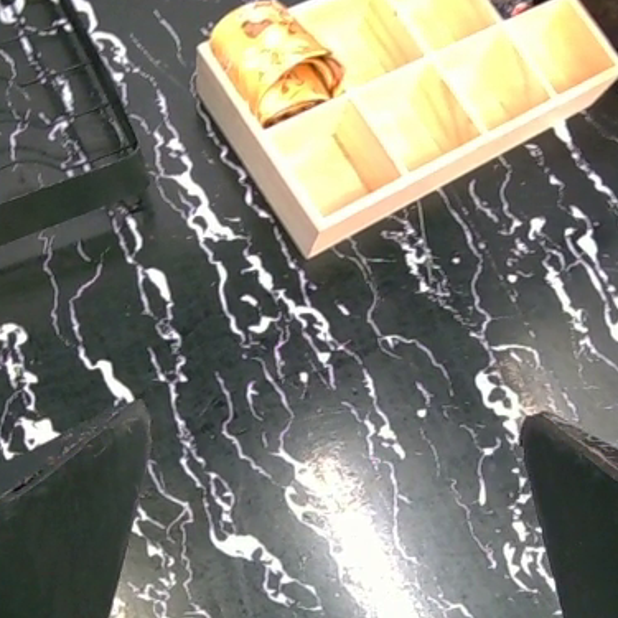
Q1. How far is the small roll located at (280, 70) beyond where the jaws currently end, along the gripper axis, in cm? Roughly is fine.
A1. Approx. 32 centimetres.

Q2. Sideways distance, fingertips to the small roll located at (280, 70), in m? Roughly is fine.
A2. It comes to 0.04 metres to the left.

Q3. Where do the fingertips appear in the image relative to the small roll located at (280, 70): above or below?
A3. The fingertips appear below the small roll located at (280, 70) in the image.

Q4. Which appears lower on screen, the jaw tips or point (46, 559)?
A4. In the picture, point (46, 559) appears lower than the jaw tips.

